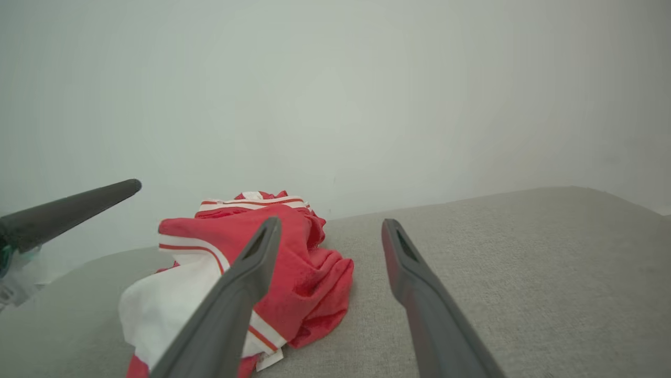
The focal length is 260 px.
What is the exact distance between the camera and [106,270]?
0.467 metres

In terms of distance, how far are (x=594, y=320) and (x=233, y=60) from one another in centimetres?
68.9

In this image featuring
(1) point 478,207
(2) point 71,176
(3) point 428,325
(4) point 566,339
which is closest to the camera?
(3) point 428,325

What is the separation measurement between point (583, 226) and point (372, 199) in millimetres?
426

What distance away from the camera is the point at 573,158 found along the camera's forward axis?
59.0 cm

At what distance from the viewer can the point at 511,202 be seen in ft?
1.229

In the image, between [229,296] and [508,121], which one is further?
[508,121]

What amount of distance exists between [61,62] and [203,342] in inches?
35.29

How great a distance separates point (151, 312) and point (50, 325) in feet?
1.054

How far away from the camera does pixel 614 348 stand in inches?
6.68

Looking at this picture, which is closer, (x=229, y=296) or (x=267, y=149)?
(x=229, y=296)

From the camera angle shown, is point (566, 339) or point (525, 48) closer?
point (566, 339)

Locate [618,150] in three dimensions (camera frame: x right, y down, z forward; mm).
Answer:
(676, -91, 572)

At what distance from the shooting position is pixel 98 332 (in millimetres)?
301

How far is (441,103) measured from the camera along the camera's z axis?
56.4cm

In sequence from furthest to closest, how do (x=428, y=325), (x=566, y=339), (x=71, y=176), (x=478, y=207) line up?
1. (x=71, y=176)
2. (x=478, y=207)
3. (x=566, y=339)
4. (x=428, y=325)

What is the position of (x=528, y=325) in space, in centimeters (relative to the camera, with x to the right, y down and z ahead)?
(15.6, 10.9, 19.9)

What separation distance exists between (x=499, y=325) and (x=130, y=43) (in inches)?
32.56

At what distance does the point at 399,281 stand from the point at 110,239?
1051 mm

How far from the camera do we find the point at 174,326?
180 mm

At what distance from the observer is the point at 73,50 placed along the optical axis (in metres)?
0.584

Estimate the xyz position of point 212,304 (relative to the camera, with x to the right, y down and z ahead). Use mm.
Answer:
(-33, 32, 70)

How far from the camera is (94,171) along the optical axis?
0.716 meters
